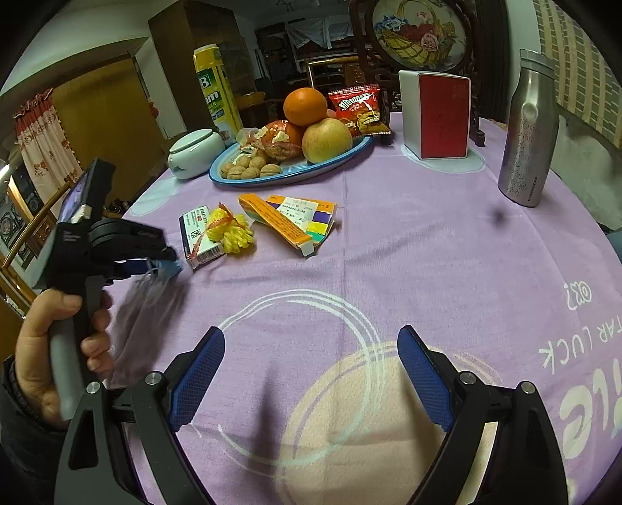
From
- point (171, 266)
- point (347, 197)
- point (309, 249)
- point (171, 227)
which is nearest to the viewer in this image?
point (309, 249)

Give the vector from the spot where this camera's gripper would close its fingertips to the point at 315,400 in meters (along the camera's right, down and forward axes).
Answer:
(0.001, 0.054, 0.012)

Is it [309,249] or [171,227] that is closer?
[309,249]

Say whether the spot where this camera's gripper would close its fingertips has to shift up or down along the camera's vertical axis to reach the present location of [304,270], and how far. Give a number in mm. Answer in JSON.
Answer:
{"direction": "up", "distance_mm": 31}

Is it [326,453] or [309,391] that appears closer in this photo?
[326,453]

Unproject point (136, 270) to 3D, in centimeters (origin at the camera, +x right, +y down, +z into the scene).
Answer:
(-21.3, 0.8, 23.3)

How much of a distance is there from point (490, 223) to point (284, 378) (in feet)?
0.851

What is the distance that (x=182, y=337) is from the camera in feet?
0.634

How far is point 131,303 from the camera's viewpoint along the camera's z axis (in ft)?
0.783

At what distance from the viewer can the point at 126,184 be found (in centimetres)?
154.8

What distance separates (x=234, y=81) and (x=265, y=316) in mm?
3239

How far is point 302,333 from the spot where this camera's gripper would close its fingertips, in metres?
0.052

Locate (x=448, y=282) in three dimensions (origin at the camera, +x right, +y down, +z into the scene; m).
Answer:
(0.115, 0.015, 0.179)

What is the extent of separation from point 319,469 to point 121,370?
22.0cm

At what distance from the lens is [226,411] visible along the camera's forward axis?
0.143 m

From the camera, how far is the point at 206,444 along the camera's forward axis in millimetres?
125

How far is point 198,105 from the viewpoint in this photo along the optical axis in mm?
1711

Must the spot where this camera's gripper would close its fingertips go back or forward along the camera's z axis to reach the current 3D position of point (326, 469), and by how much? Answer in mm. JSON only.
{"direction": "back", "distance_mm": 22}

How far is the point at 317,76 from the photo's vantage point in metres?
2.770

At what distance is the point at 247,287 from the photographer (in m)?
0.218

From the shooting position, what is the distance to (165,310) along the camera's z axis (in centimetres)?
22.1

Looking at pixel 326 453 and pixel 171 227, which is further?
pixel 171 227

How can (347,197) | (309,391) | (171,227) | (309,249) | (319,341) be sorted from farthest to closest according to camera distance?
(171,227) → (347,197) → (309,249) → (319,341) → (309,391)

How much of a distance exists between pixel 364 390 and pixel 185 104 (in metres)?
2.567

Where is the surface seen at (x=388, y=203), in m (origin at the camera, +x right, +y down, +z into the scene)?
(0.089, -0.071, 0.263)

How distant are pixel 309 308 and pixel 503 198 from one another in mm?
287

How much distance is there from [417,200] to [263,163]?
250 millimetres
